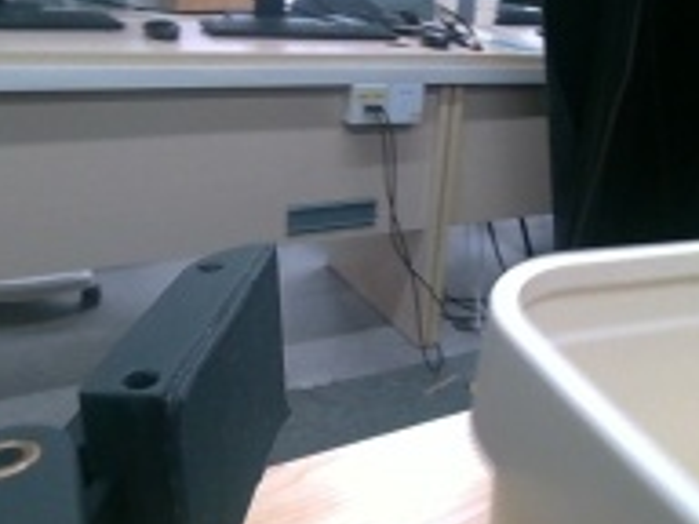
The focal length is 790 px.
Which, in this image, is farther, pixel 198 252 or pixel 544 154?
pixel 544 154

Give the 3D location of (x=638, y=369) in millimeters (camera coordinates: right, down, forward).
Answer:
(83, 31, 218)

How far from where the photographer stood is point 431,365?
1.888 metres

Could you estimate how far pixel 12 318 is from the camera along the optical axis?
6.541ft

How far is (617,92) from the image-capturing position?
1.480 metres

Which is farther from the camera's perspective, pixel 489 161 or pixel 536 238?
pixel 536 238

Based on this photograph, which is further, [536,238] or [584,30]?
[536,238]

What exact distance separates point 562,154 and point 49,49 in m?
0.992

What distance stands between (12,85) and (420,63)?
0.773 meters

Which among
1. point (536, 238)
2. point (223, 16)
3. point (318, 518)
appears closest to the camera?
point (318, 518)

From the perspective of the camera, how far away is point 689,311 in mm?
218

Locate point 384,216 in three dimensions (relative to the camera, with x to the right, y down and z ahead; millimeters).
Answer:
(82, -102, 1781)

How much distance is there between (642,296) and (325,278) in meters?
2.090

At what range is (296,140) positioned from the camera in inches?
63.60

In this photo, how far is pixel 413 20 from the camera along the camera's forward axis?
1.985m

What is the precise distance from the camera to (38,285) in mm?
1966

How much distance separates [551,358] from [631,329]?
0.070 meters

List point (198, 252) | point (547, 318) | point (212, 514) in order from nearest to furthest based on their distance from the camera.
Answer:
point (212, 514) → point (547, 318) → point (198, 252)

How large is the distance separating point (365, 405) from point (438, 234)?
1.410ft

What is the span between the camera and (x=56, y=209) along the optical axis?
1.481 meters

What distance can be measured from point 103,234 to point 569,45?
959mm

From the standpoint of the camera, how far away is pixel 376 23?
1945 mm

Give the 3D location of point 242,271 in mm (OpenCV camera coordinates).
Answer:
(-12, 1, 93)
